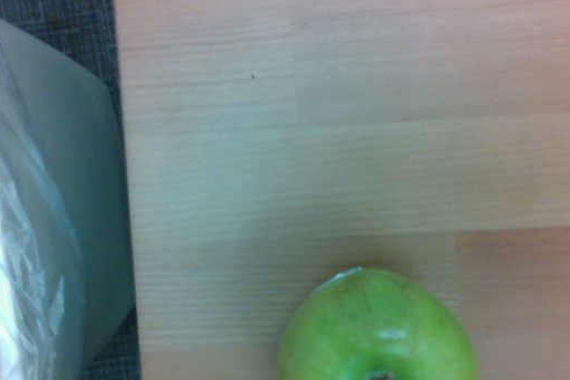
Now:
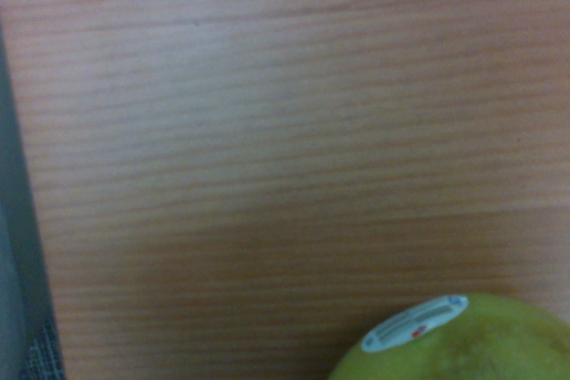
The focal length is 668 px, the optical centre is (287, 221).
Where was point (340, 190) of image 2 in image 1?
[292, 220]
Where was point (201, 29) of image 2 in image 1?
[222, 136]
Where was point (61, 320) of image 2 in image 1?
[138, 290]
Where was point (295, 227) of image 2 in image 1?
[268, 239]
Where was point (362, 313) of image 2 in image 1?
[305, 290]
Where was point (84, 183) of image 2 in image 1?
[157, 213]
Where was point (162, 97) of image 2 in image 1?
[201, 169]
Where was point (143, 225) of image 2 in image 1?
[186, 237]
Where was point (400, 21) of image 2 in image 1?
[322, 134]
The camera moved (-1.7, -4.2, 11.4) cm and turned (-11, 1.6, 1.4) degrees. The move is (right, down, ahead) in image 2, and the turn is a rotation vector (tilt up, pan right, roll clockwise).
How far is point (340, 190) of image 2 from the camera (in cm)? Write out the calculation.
Match in image 1: (292, 220)
Lens distortion: small
With the camera's turn undone = (292, 220) rotated by (11, -1.6, -1.4) degrees = (272, 90)
Parallax in y = 90 − 190 = -100 px
Pixels from centre = 90 − 221 = -131 px
Depth = (focal length × move down − pixels from centre × move ahead) ÷ parallax = (668 × (-4.2) − (-131) × 11.4) ÷ (-100) = (-2805.6 − (-1493.4)) ÷ (-100) = -1312.2 ÷ (-100) = 13.1 cm
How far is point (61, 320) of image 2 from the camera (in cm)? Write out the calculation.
Match in image 1: (138, 290)
Lens distortion: small
With the camera's turn undone = (138, 290) rotated by (11, -1.6, -1.4) degrees = (119, 165)
Parallax in y = 165 − 320 = -155 px
Pixels from centre = 165 − 221 = -56 px
Depth = (focal length × move down − pixels from centre × move ahead) ÷ parallax = (668 × (-4.2) − (-56) × 11.4) ÷ (-155) = (-2805.6 − (-638.4)) ÷ (-155) = -2167.2 ÷ (-155) = 14.0 cm
